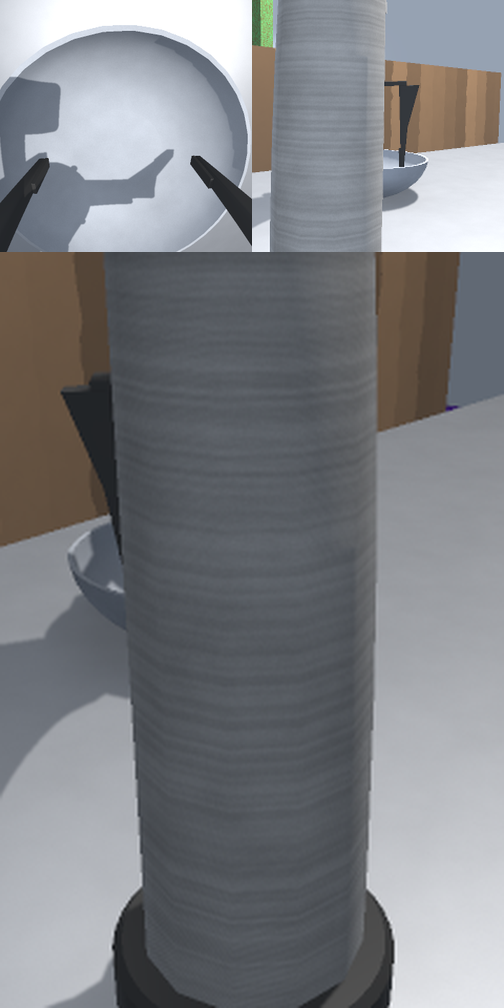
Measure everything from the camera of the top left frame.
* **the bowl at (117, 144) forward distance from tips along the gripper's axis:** 26 mm
